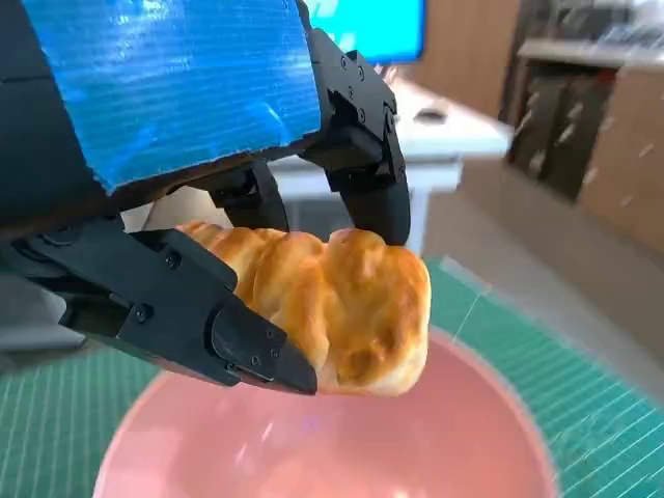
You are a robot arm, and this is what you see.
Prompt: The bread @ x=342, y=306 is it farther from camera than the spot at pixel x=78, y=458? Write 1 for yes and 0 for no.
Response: 0

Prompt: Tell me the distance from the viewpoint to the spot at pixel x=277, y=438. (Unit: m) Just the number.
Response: 0.251

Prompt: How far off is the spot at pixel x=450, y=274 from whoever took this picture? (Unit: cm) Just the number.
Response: 50.2

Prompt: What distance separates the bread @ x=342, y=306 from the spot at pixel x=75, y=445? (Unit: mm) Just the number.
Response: 273

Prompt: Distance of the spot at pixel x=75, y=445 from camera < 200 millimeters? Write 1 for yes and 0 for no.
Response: 0

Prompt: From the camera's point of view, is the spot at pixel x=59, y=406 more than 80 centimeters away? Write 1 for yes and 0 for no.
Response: 0

